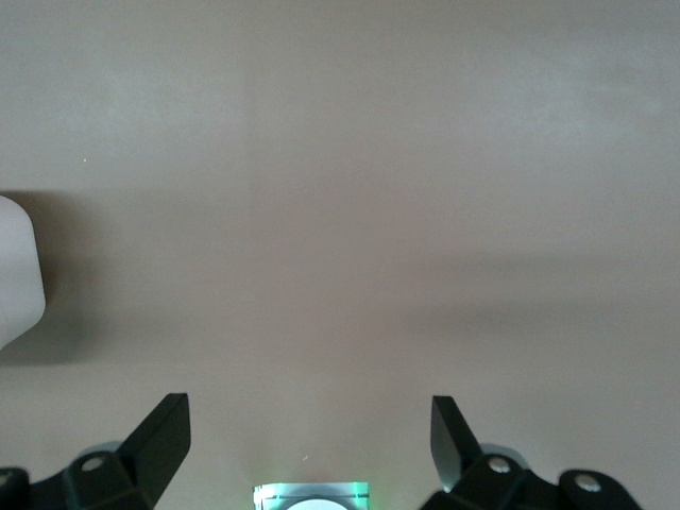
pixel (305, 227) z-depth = 59 cm
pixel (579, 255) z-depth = 61 cm
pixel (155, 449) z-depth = 12 cm
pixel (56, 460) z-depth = 67 cm
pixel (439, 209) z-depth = 59 cm
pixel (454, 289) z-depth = 62 cm
